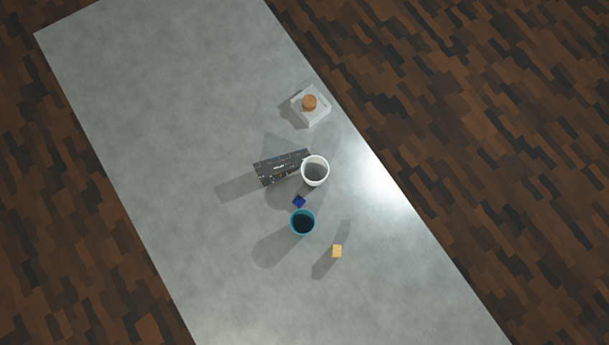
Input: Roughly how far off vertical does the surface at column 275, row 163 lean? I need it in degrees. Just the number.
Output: 58
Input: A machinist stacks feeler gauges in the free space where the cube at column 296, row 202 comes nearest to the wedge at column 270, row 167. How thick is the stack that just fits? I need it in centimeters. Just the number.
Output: 7.5
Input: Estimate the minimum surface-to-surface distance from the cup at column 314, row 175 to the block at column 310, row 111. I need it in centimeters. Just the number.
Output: 13.5
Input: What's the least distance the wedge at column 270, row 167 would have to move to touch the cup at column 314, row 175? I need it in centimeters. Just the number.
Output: 2.0
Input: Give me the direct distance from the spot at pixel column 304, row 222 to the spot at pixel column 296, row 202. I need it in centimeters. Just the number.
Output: 6.8
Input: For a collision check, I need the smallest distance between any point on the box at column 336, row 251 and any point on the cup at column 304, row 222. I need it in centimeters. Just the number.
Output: 7.1
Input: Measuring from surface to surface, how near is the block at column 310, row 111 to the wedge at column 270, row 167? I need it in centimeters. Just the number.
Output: 6.8
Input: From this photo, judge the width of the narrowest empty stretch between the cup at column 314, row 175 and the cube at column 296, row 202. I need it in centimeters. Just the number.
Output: 4.3
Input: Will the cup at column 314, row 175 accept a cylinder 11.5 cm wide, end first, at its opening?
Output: No.
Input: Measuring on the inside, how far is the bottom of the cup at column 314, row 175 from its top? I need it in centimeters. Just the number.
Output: 11.6
